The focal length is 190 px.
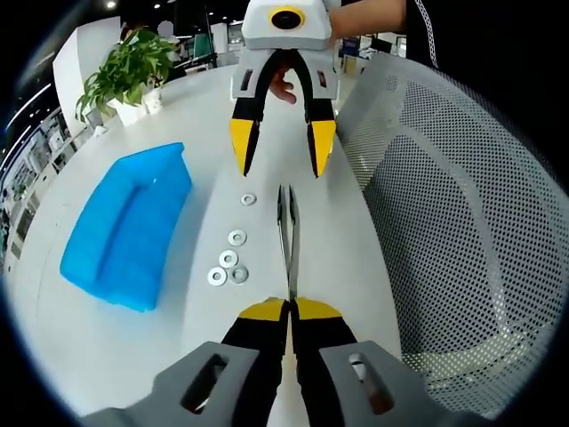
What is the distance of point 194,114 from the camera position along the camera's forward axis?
361 mm

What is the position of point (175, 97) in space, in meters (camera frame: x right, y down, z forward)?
(-0.453, -0.473, 0.549)

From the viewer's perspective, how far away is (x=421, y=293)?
11.9 cm

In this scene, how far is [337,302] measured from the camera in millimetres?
122

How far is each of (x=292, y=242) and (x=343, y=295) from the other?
60mm

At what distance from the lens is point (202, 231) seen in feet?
0.527

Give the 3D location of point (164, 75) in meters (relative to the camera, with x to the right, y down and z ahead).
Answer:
(-0.416, -0.468, 0.394)

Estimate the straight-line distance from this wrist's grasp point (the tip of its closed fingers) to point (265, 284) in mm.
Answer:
27

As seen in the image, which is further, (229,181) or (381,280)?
(229,181)

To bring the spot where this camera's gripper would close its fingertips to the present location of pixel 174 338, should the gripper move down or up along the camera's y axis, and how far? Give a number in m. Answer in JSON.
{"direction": "down", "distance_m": 0.035}

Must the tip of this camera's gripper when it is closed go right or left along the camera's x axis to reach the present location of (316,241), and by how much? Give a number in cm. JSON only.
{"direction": "right", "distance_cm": 2.1}

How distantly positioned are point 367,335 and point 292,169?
18.4 cm

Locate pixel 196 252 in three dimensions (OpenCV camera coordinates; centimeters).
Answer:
(-8.0, 3.3, 14.7)

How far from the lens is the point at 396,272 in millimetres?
154

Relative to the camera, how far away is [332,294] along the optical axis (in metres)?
0.126

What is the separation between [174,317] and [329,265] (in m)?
0.130

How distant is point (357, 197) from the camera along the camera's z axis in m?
0.185

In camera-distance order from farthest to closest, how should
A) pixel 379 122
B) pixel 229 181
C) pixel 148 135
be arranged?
pixel 148 135, pixel 379 122, pixel 229 181

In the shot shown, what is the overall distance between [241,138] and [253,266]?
0.102m

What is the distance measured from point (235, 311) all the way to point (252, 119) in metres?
0.148

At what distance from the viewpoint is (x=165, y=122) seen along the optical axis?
14.08 inches

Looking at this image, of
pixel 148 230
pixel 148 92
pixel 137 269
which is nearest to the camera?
pixel 137 269

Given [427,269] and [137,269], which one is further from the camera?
[427,269]

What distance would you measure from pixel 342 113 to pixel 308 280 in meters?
0.286

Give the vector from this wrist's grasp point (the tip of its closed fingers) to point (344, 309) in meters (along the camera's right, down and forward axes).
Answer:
(0.037, 0.010, 0.003)

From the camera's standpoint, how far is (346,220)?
16.8 cm

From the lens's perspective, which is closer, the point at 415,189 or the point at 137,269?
the point at 137,269
